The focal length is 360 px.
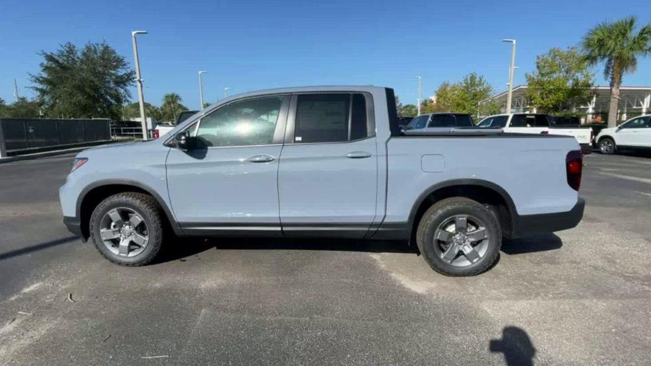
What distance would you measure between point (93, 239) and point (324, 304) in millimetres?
2671

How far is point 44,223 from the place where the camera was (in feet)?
18.5

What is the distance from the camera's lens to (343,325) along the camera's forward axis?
9.36 ft

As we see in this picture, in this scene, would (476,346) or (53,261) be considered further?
(53,261)

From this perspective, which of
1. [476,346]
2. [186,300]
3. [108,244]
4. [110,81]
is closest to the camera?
[476,346]

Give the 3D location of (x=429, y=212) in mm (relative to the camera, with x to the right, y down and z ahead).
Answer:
(1029, 289, 3591)

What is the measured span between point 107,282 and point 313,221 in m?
2.14

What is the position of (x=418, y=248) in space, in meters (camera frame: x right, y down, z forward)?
(1.04, 0.74, 4.10)

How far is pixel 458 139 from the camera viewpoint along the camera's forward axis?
351 centimetres

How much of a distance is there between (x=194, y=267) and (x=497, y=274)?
3.20 meters

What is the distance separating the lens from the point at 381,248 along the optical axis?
4.50m

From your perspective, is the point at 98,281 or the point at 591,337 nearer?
the point at 591,337

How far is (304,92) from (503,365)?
2888mm

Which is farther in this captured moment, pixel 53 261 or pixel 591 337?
pixel 53 261

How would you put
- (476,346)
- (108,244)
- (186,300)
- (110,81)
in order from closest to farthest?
(476,346) < (186,300) < (108,244) < (110,81)

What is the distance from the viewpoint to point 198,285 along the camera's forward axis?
139 inches

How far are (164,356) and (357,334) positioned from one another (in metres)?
1.37

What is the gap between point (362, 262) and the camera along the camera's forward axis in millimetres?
4083

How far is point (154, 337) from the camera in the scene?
270cm

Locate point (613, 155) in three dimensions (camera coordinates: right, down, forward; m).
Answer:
(12.30, -1.17, 15.63)

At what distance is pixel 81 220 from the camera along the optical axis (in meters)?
3.90

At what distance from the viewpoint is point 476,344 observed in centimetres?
264

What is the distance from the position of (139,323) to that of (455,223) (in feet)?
9.64
